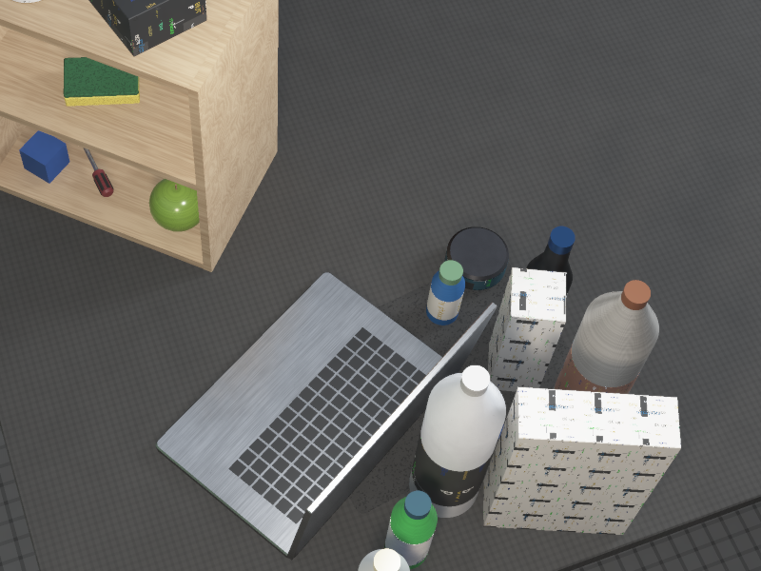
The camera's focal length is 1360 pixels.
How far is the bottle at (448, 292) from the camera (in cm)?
177.2
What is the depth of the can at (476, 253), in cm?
188.3
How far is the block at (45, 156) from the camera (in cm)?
186.6
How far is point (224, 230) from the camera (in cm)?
182.6
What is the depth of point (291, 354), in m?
1.78
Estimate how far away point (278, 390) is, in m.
1.75
